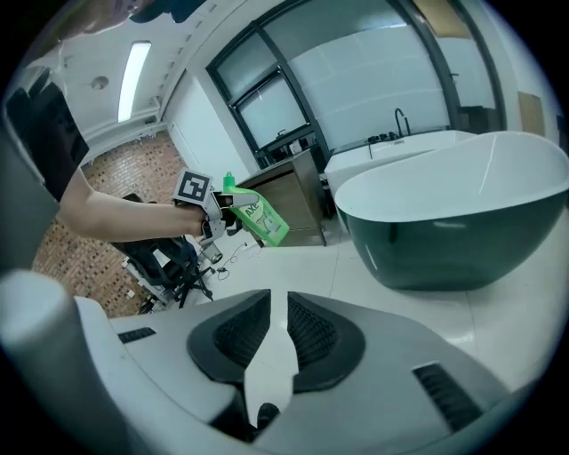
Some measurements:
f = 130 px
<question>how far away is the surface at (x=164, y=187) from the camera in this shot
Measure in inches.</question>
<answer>71.0 in.</answer>
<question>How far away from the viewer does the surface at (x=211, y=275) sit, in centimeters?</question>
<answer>The depth is 147.6 cm.</answer>
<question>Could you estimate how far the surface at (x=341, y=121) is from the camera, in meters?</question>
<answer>1.180 m or so.</answer>
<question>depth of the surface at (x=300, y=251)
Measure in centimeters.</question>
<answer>117.7 cm, roughly.</answer>
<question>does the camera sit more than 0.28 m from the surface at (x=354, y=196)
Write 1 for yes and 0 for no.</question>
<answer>1</answer>
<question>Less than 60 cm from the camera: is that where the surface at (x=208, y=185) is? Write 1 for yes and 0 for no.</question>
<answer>1</answer>
